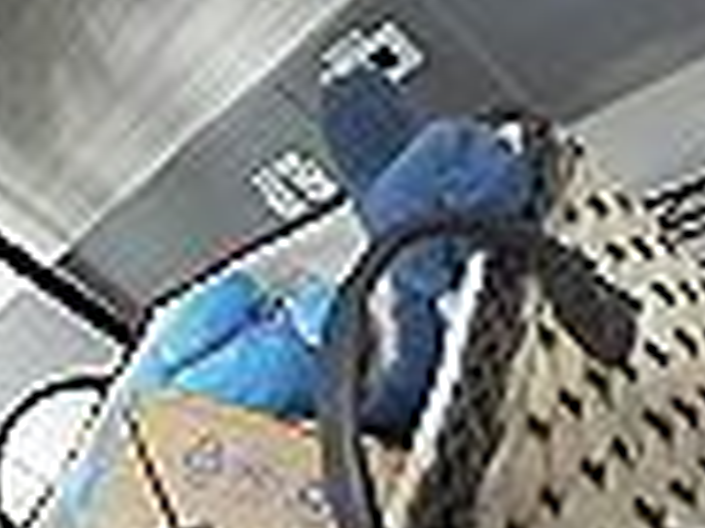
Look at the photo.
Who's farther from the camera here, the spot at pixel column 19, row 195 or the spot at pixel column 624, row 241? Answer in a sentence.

From the camera's viewpoint, the farther of the spot at pixel column 19, row 195 and the spot at pixel column 624, row 241 is the spot at pixel column 19, row 195.

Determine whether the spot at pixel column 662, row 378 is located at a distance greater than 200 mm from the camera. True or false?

True

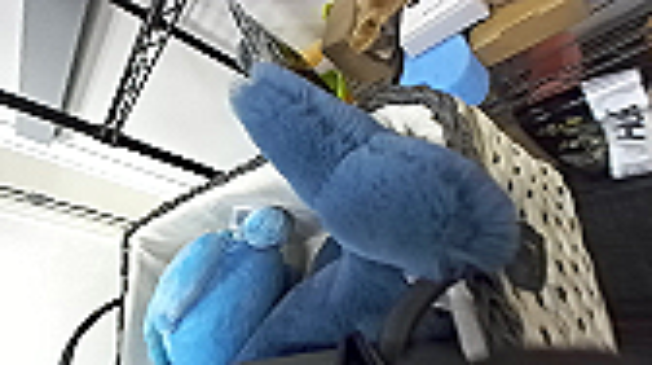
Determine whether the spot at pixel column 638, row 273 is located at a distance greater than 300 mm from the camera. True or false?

True

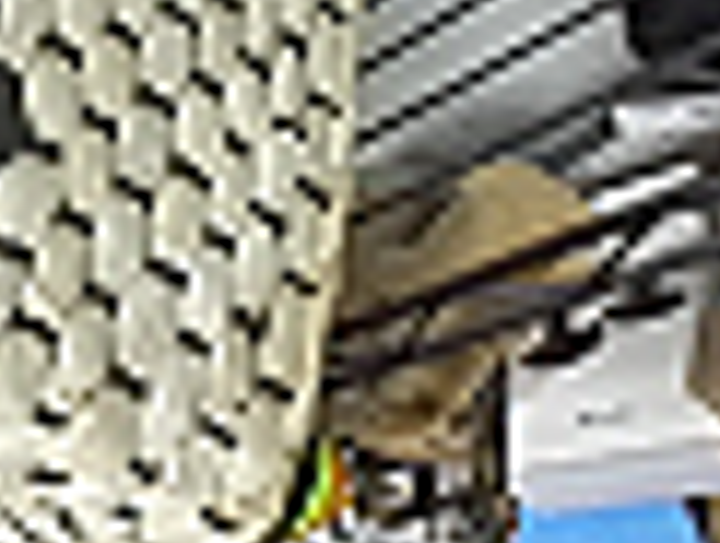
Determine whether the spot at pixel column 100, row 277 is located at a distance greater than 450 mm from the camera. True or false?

False

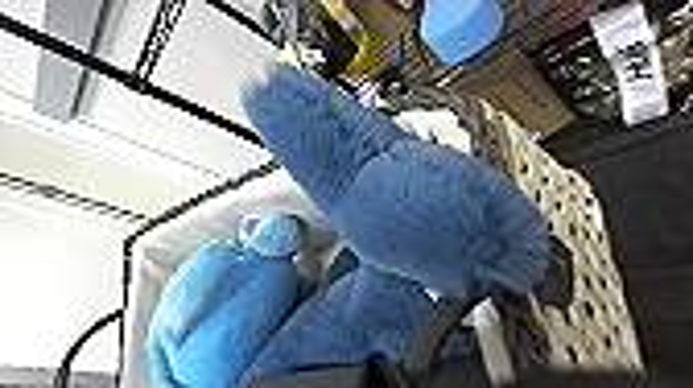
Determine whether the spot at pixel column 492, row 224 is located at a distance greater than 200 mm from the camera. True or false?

False

